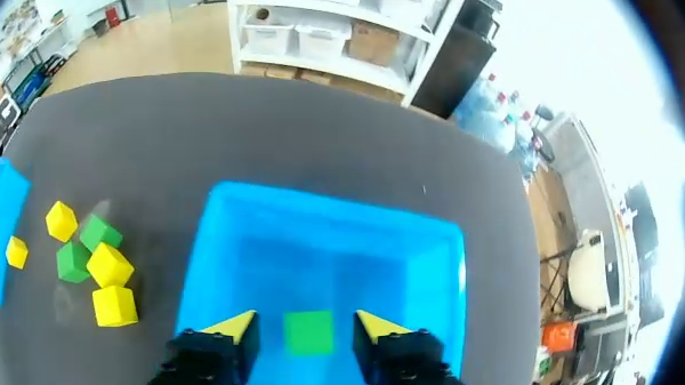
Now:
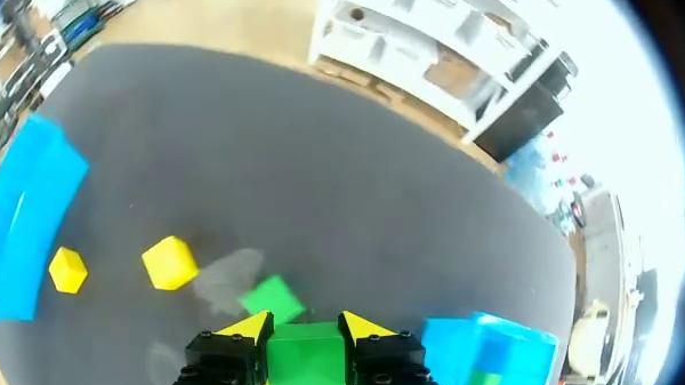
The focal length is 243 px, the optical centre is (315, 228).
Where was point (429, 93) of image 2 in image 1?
[355, 69]
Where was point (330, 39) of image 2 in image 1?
[248, 45]
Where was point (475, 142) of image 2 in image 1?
[414, 104]
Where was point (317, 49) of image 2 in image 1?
[239, 57]
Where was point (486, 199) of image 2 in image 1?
[323, 112]
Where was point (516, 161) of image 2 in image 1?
[463, 113]
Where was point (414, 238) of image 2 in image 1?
[221, 162]
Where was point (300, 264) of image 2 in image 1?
[131, 205]
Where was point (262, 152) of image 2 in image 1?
[119, 141]
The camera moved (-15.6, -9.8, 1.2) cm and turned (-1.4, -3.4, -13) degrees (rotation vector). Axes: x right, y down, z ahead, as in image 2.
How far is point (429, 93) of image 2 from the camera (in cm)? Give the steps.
In image 1: (355, 69)
Lens distortion: too large to triangulate
Estimated depth ≈ 109.2 cm
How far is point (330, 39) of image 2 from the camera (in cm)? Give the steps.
In image 1: (248, 45)
Lens distortion: too large to triangulate
Estimated depth ≈ 104.1 cm
